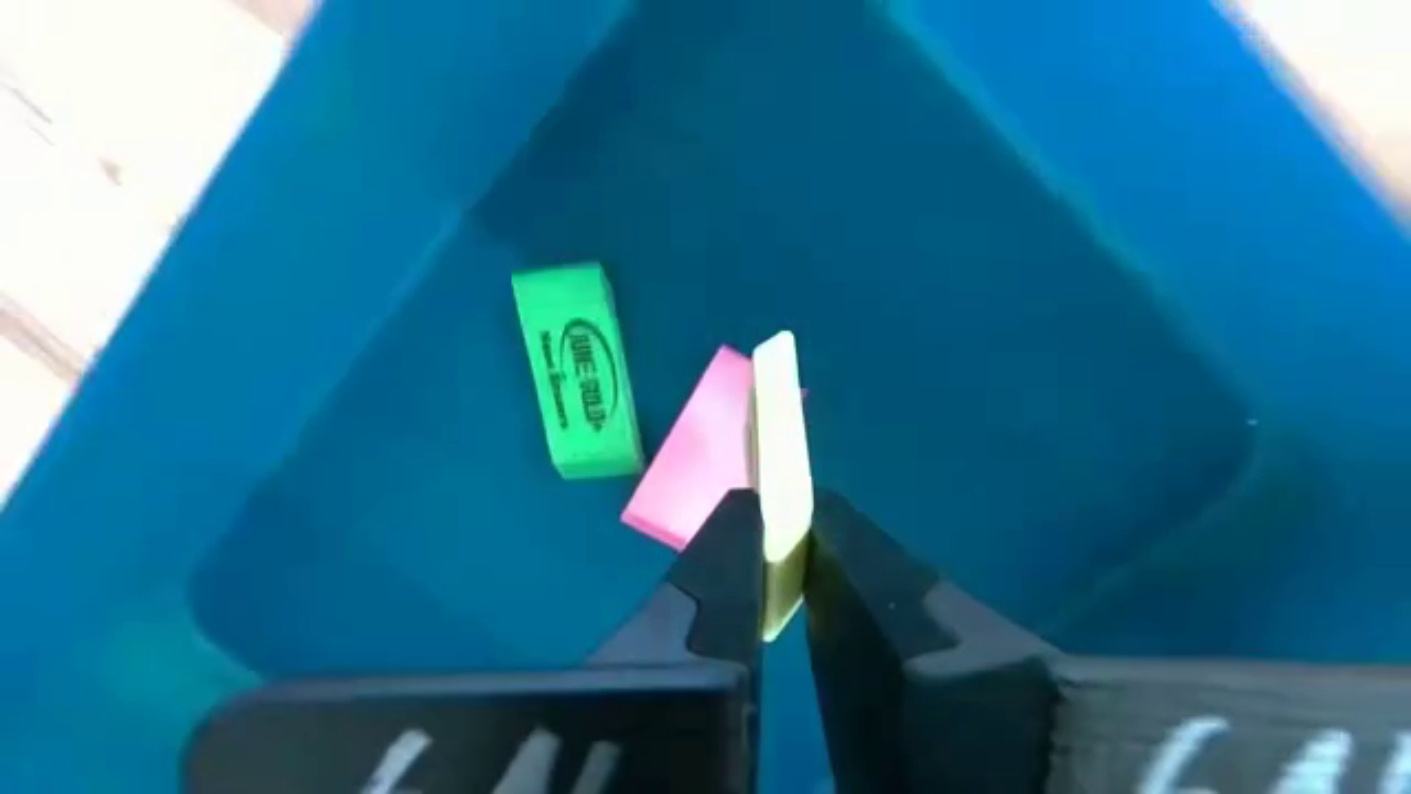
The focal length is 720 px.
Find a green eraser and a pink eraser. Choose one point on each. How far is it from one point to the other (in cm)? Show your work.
Green eraser: pixel (576, 373), depth ≈ 15.5 cm
Pink eraser: pixel (688, 448), depth ≈ 16.2 cm
Gap in the image plane ≈ 2.9 cm
Depth gap = 16.2 − 15.5 = 0.7 cm
Total distance = √(gap in the image plane² + depth gap²) = √(2.9² + 0.7²) = 3.0 cm
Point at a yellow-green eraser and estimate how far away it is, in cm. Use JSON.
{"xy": [777, 444], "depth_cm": 10.4}
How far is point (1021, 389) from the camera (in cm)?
15.9
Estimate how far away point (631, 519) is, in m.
0.169
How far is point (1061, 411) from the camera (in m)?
0.160
